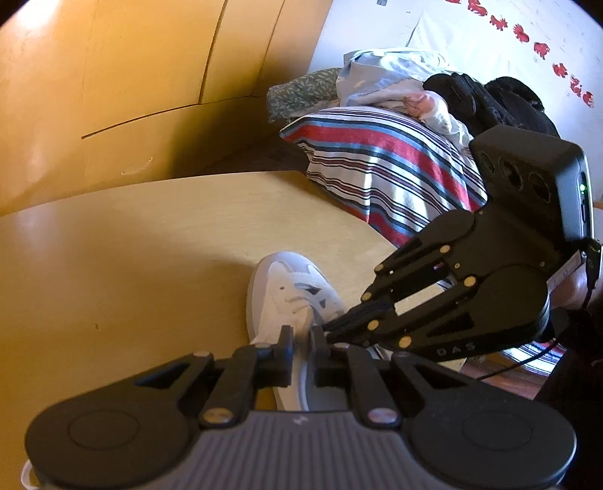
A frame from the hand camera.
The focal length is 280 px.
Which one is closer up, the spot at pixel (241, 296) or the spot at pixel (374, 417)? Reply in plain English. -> The spot at pixel (374, 417) is closer.
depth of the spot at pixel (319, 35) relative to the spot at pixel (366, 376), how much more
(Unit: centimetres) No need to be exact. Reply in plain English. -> by 128 cm
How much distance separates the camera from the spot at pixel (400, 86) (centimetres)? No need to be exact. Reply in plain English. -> That's 52 cm.
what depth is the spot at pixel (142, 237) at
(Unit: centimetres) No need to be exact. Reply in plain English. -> That's 33 cm.
